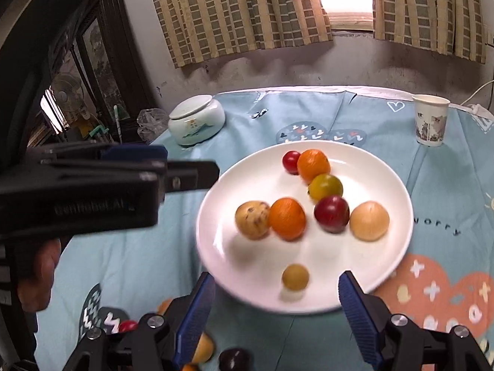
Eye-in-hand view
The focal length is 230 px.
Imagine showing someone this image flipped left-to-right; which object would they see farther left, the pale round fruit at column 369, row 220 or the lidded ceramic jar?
The pale round fruit.
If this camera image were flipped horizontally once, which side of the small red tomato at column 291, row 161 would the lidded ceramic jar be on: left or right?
Right.
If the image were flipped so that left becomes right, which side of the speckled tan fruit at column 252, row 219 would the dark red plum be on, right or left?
Left.
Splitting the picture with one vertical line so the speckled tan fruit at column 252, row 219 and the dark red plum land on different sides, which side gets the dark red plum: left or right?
Right.
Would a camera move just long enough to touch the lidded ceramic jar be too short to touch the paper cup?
No.
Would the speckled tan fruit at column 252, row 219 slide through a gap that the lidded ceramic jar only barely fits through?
Yes.
